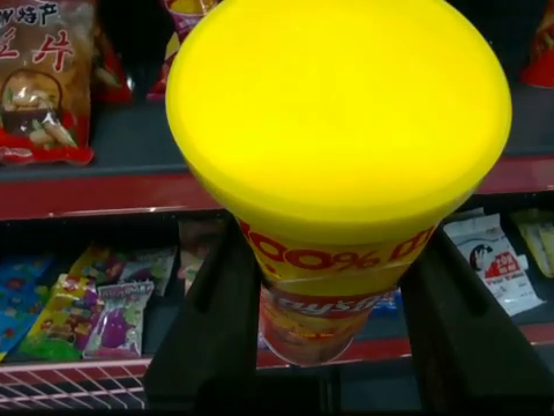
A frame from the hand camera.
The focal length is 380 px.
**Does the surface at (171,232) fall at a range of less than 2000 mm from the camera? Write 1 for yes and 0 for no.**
1

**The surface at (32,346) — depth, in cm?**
71.9

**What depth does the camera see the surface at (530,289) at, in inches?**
28.4

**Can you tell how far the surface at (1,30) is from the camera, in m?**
0.455

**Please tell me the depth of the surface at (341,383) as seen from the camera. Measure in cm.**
101.4

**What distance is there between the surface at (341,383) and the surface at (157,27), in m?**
0.949

